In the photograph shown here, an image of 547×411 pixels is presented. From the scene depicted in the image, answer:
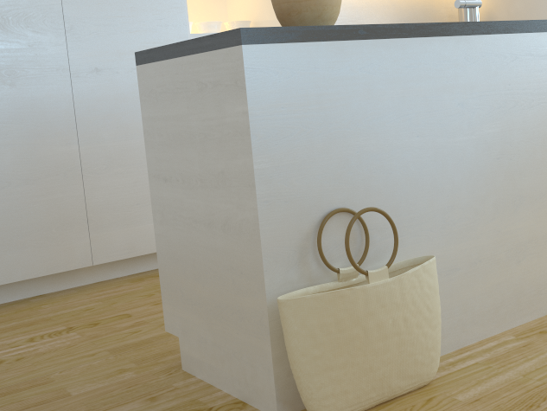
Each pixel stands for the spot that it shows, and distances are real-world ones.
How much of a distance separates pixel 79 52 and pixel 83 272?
1.00 m

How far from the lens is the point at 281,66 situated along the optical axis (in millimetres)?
1836

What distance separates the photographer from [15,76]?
10.7ft

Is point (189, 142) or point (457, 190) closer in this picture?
point (189, 142)

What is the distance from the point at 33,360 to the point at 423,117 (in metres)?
1.49

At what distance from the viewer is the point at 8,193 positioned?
3270 millimetres

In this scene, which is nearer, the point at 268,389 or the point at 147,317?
the point at 268,389

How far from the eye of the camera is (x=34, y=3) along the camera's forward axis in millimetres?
3269

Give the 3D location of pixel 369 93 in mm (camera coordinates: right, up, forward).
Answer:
(253, 296, 1997)

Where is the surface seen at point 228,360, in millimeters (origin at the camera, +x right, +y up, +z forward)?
(-119, -412, 2069)

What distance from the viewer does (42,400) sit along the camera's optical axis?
7.20 feet

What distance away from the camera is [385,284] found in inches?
73.8

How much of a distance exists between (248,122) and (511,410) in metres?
0.92

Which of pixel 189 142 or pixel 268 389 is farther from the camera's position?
pixel 189 142

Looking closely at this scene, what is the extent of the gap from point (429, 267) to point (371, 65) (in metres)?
0.55

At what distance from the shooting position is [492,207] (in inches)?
90.5

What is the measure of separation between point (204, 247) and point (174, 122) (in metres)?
0.35

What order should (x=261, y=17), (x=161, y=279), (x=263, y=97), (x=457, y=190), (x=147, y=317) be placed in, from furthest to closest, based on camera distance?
(x=261, y=17)
(x=147, y=317)
(x=161, y=279)
(x=457, y=190)
(x=263, y=97)

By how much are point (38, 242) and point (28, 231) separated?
0.07 metres

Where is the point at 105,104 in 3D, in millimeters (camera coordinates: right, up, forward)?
(-758, 459, 3479)

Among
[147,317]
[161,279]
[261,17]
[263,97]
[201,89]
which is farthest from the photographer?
[261,17]

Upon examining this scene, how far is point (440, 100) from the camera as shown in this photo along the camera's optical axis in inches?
84.5

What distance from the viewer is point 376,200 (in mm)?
2034
